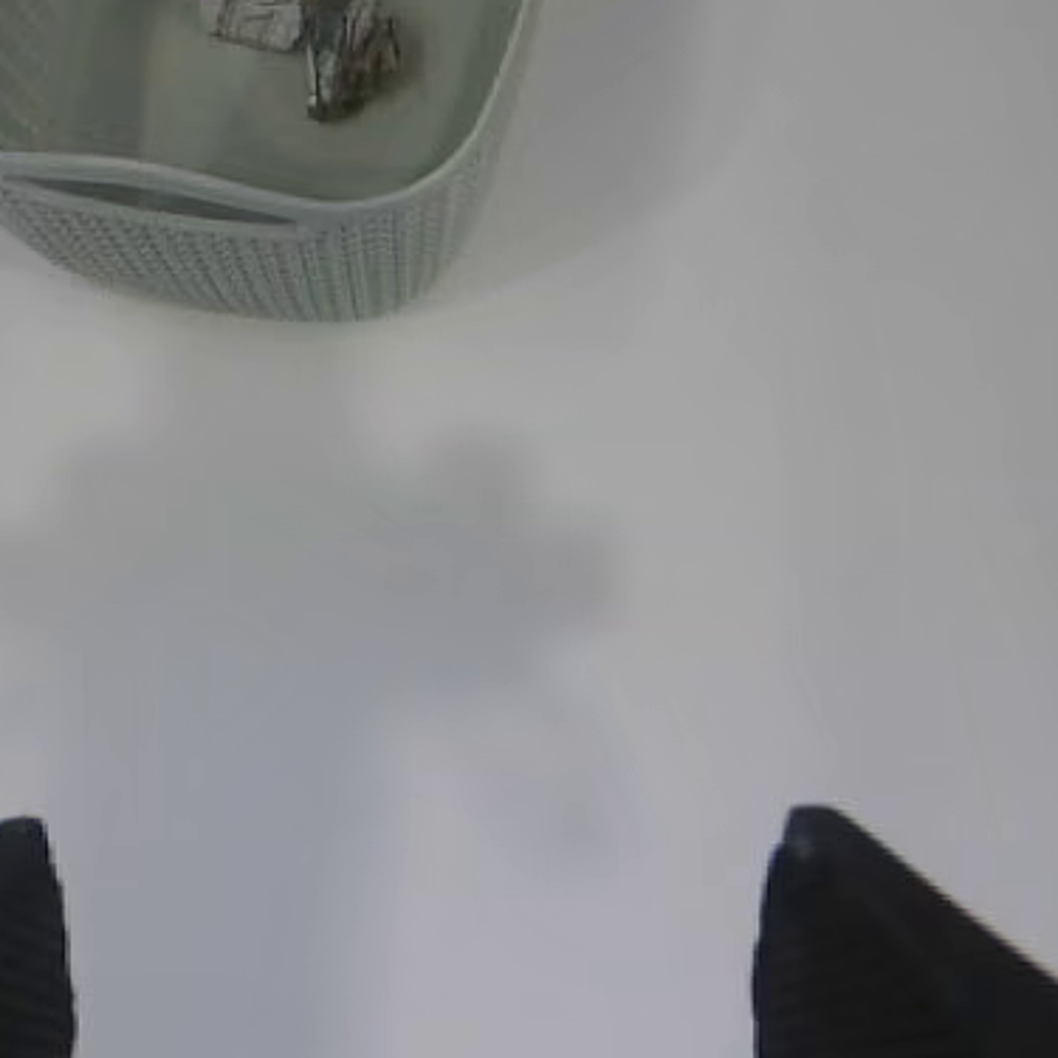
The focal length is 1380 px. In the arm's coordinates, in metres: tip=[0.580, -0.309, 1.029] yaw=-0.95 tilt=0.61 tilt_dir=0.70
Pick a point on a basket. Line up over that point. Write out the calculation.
Basket: pixel (80, 29)
Where the gripper would land: (438, 829)
Error right in the picture ≈ -0.104 m
Error up in the picture ≈ 0.238 m
Picture right, in the arm's axes = (cos(yaw), sin(yaw)) = (cos(-0.95), sin(-0.95)) = (0.582, -0.813)
Picture up, in the arm's axes = (-sin(yaw), cos(yaw)) = (0.813, 0.582)
Move = error right × picture right + error up × picture up = -0.104 × (0.582, -0.813) + 0.238 × (0.813, 0.582) = (0.133, 0.223) m
Goal = tip + move = (0.580, -0.309) + (0.133, 0.223) = (0.713, -0.086) m
Length of the move = √(0.133² + 0.223²) = 0.260 m
Lined up before moving (within 0.02 m)? 0.260 ≥ 0.02, so no
